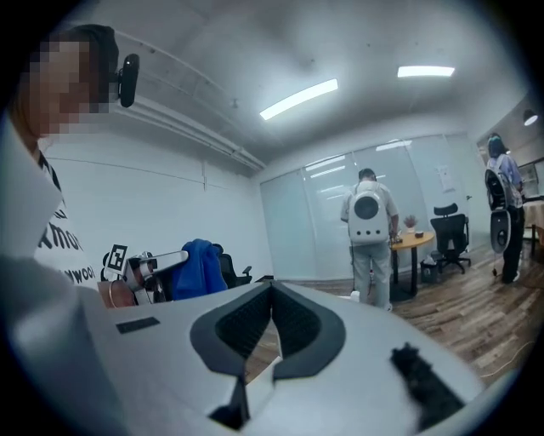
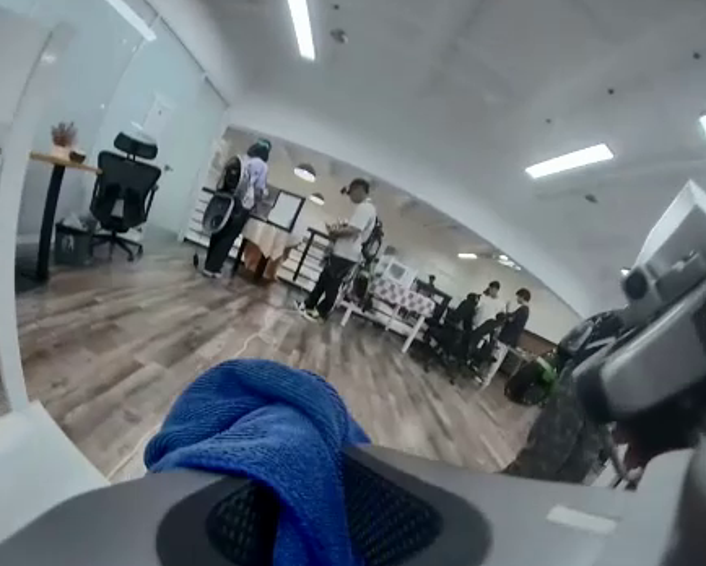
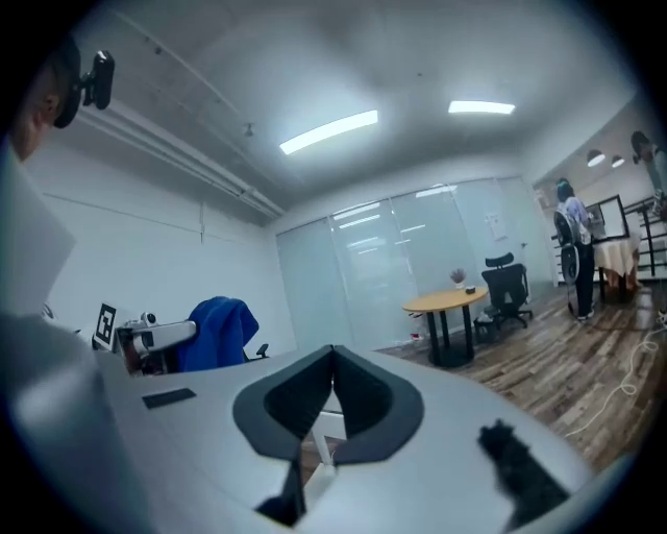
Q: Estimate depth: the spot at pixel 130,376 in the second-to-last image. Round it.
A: ~0.7 m
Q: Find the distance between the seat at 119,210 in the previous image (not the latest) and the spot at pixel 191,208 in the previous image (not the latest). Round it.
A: ~2.2 m
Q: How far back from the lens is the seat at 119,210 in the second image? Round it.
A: ~1.5 m
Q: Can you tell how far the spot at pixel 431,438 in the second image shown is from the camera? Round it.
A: ~1.4 m
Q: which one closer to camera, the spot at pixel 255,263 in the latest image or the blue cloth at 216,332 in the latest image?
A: the blue cloth at 216,332 in the latest image
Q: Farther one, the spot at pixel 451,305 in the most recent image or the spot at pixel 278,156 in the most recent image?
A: the spot at pixel 278,156 in the most recent image
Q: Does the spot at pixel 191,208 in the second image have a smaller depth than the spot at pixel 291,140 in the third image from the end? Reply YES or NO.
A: NO
